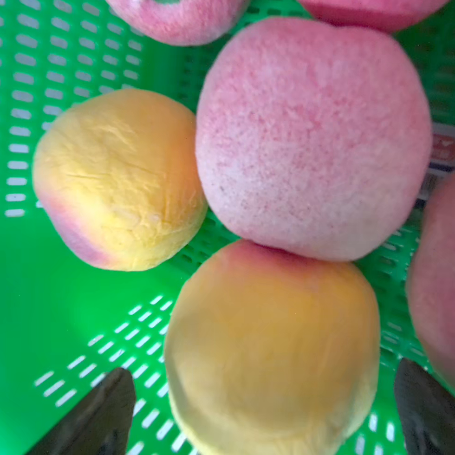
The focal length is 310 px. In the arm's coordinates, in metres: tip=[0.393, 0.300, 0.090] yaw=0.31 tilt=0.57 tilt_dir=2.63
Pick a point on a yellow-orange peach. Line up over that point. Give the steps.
Yellow-orange peach: at (271, 321)
Spot straight below the gripper: (264, 383)
Gap right in the image ~ 0.005 m
Gap up in the image ~ 0.021 m
Image right, in the arm's axes = (cos(yaw), sin(yaw)) = (cos(0.31), sin(0.31)) = (0.952, 0.305)
Image up, in the arm's axes = (-sin(yaw), cos(yaw)) = (-0.305, 0.952)
Move = gap right * image right + gap up * image up = 0.005 * (0.952, 0.305) + 0.021 * (-0.305, 0.952) = (-0.002, 0.022) m
New position = tip + move = (0.393, 0.300) + (-0.002, 0.022) = (0.391, 0.322) m
Length of the move = sqrt((-0.002)**2 + 0.022**2) = 0.022 m
Lined up already (within 0.02 m)? 0.022 >= 0.02, so no
